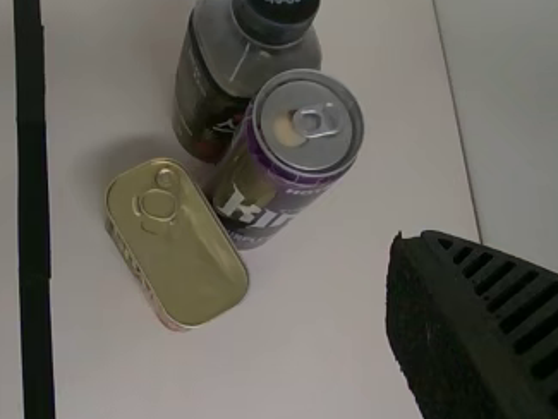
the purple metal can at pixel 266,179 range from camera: 32.7 cm
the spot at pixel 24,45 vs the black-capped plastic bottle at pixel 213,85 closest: the black-capped plastic bottle at pixel 213,85
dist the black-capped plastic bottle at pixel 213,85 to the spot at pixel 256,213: 7.3 cm
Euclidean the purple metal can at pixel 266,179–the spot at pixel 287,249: 14.2 cm
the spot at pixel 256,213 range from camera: 37.1 cm
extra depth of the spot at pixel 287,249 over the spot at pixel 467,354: 37.6 cm
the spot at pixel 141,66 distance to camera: 46.9 cm
